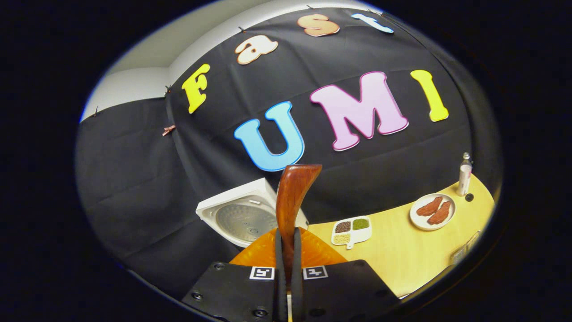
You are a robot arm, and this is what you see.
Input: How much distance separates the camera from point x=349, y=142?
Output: 56.0 centimeters
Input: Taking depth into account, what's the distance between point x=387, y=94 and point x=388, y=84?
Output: 6.1 centimeters
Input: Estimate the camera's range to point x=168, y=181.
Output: 68.9 centimeters
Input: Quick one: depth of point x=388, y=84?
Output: 41.5 centimeters
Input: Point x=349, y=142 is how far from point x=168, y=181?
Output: 106.7 centimeters
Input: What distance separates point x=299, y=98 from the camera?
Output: 56.3 centimeters
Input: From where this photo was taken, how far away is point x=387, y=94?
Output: 43.4 centimeters
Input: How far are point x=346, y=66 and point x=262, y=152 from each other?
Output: 60.9 centimeters
